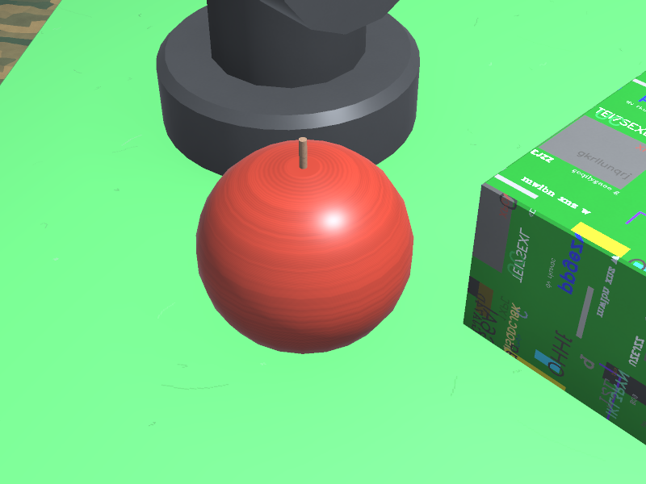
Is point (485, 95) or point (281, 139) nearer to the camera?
point (281, 139)

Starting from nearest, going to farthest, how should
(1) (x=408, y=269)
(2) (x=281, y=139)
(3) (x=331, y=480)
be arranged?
(3) (x=331, y=480) < (1) (x=408, y=269) < (2) (x=281, y=139)

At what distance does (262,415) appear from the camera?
1.015 feet

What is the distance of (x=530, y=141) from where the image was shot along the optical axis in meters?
0.419

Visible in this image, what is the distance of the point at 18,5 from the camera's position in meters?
1.978

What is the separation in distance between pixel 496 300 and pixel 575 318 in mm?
31

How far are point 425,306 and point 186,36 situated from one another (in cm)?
16.2

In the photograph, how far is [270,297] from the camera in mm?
290

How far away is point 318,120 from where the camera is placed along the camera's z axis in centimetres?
37.4

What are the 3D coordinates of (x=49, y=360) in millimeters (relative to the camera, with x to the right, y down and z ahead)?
(-91, 40, 327)

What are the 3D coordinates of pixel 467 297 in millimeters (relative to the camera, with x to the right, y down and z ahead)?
(49, 19, 329)

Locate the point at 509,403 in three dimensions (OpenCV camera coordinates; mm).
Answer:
(60, 52, 313)

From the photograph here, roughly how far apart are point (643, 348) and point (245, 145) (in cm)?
17.2

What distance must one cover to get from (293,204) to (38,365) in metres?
0.107

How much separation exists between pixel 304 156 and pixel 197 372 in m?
0.082

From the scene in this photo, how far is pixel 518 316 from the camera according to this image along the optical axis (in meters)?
0.314

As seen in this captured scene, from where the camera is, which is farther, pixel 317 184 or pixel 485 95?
pixel 485 95

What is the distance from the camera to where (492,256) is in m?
0.310

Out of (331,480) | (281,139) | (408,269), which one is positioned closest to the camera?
(331,480)

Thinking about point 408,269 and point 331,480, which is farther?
point 408,269

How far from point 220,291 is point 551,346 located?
0.106 m

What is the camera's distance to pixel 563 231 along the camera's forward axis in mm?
281

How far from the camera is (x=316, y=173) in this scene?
0.296 m
